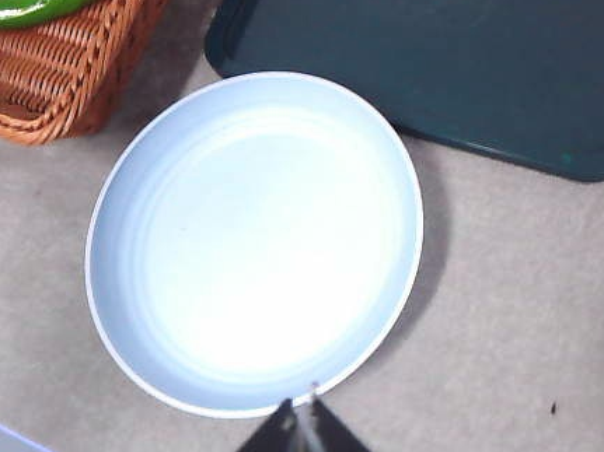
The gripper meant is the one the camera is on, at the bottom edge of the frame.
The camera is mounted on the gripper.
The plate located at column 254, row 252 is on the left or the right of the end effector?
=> left
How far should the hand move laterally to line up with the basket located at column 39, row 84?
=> left by 18.2 centimetres
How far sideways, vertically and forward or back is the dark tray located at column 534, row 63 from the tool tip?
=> right by 12.7 centimetres, then up by 6.4 centimetres, then forward by 26.5 centimetres
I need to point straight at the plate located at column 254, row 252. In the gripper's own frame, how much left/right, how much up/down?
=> left by 2.8 centimetres, then down by 4.0 centimetres
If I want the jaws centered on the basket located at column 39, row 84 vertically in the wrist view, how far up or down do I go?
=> up by 4.8 centimetres
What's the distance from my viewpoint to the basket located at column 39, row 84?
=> 44.1 centimetres
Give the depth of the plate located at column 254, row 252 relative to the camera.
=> 37.2 centimetres
